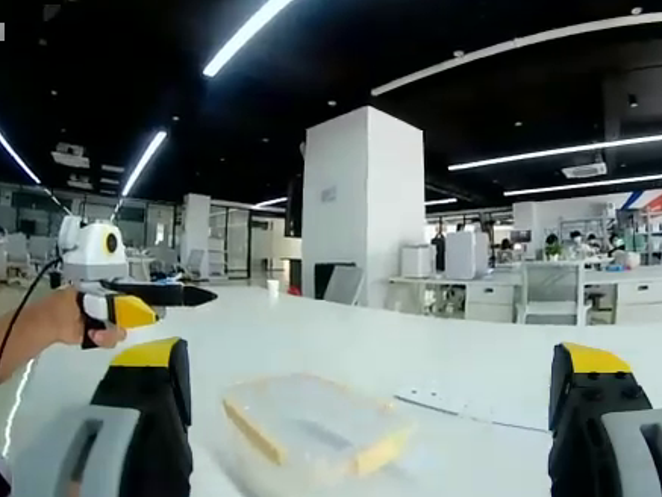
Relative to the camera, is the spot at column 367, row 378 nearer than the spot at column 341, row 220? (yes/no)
Yes.

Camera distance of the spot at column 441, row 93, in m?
3.14

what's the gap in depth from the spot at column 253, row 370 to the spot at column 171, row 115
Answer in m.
3.08

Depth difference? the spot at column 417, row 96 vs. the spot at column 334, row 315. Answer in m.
2.04

